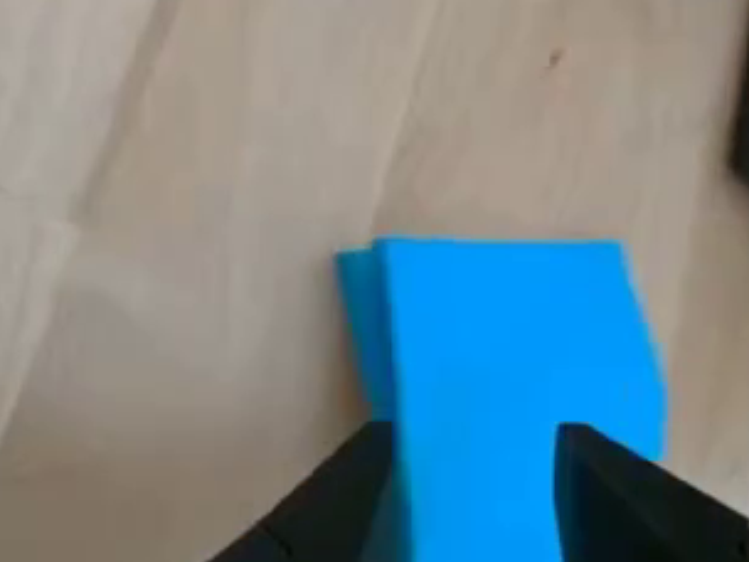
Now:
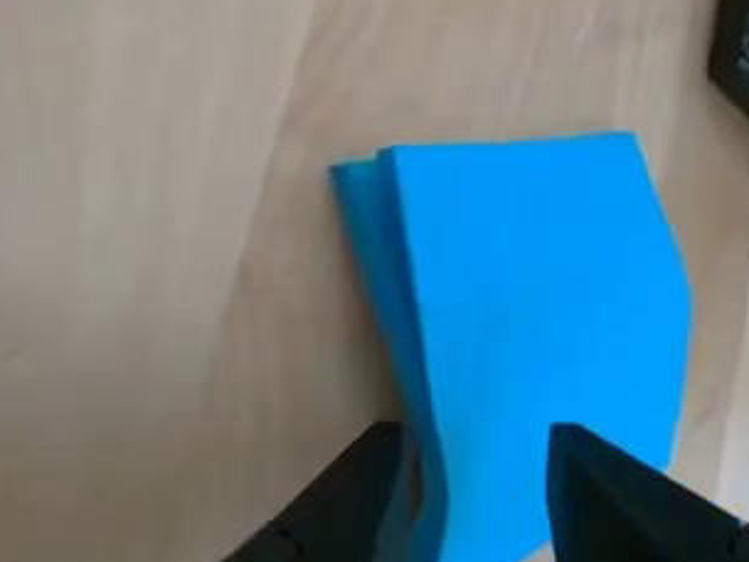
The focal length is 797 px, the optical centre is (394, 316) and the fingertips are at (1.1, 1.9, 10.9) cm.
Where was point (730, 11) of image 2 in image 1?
[746, 120]
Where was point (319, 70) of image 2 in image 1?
[403, 180]
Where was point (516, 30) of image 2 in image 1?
[558, 145]
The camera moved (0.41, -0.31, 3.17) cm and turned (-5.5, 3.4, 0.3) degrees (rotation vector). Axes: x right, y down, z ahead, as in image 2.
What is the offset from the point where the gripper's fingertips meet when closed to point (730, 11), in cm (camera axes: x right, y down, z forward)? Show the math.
Same point in image 1: (746, 120)
Lens distortion: small
With the camera's turn undone = (746, 120) rotated by (5.5, -3.4, -0.3) degrees = (699, 41)
Parallax in x = 699 - 730 = -31 px
Pixels from centre = 699 - 394 = 305 px
Depth = (focal length * move right - pixels from centre * move ahead) / parallax = (797 * 0.41 - 305 * 3.17) / (-31) = (326.77 - 966.85) / (-31) = -640.08 / (-31) = 20.6 cm
Right of the camera: about 8.8 cm
Down from the camera: about -8.0 cm
Offset = (right, down, depth) - fingertips = (8.8, -8.0, 20.6) - (1.1, 1.9, 10.9) = (7.7, -9.9, 9.7) cm
Would closing now pinch that exact spot? no
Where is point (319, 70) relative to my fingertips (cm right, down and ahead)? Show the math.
Same point in image 1: (403, 180)
Lens distortion: small
With the camera's turn undone = (403, 180) rotated by (5.5, -3.4, -0.3) degrees = (354, 100)
Parallax in x = 354 - 319 = 35 px
Pixels from centre = 354 - 394 = -40 px
Depth = (focal length * move right - pixels from centre * move ahead) / parallax = (797 * 0.41 - (-40) * 3.17) / 35 = (326.77 - (-126.8)) / 35 = 453.57 / 35 = 13.0 cm
Right of the camera = (x - centre x) * depth / focal length = (319 - 394) * 13.0 / 797 = -1.2 cm
Down from the camera = (y - centre y) * depth / focal length = (70 - 316) * 13.0 / 797 = -4.0 cm
Offset = (right, down, depth) - fingertips = (-1.2, -4.0, 13.0) - (1.1, 1.9, 10.9) = (-2.3, -5.9, 2.1) cm
Would closing now pinch that exact spot? no
